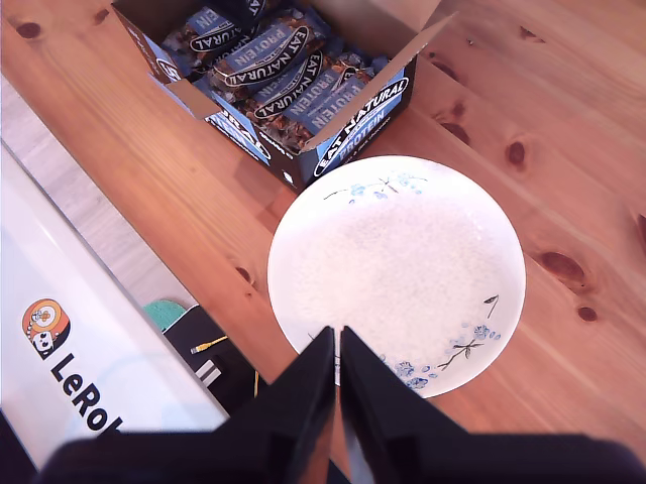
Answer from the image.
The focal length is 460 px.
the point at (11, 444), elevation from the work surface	0.021 meters
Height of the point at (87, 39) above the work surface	0.000 meters
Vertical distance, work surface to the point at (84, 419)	0.017 meters
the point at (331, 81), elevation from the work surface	0.024 meters
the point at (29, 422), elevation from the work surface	0.017 meters
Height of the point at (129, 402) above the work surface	0.016 meters
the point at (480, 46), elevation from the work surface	0.000 meters
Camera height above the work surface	0.374 meters
